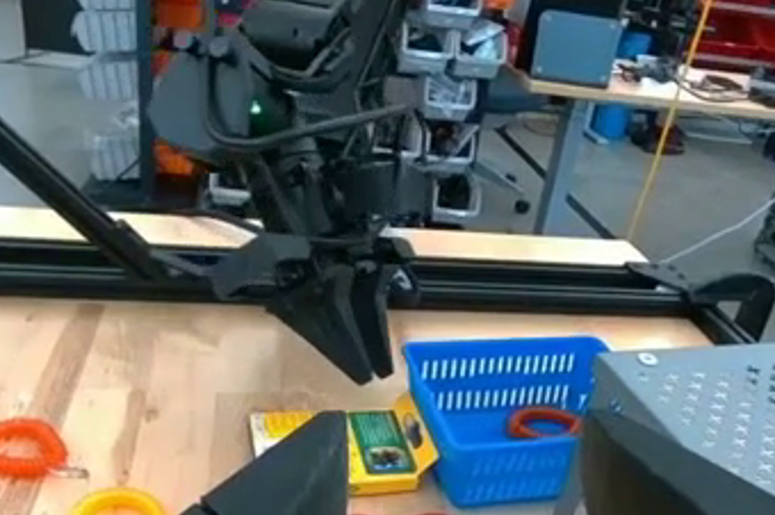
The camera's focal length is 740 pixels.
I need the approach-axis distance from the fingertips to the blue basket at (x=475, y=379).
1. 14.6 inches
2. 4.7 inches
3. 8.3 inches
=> 1.
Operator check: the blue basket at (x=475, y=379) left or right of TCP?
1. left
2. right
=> 2.
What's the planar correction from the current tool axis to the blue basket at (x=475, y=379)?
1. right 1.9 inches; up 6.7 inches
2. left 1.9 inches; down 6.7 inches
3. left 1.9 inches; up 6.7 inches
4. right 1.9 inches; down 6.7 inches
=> 4.
